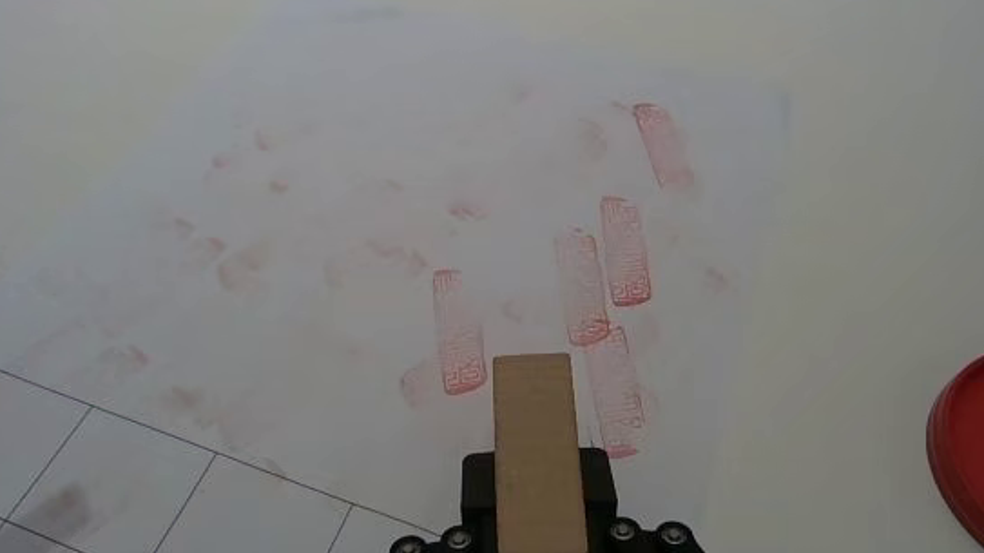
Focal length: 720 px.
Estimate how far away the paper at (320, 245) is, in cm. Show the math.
Actual span ≈ 20.8 cm
Endpoints: (94, 195), (736, 337)
Apparent span = √((736 - 94)² + (337 - 195)²) = 658 px
Depth = focal length · actual span / apparent span = 720 · 20.8 / 658 = 22.8 cm
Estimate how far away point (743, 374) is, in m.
0.200
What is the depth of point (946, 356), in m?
0.202
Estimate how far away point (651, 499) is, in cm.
18.2
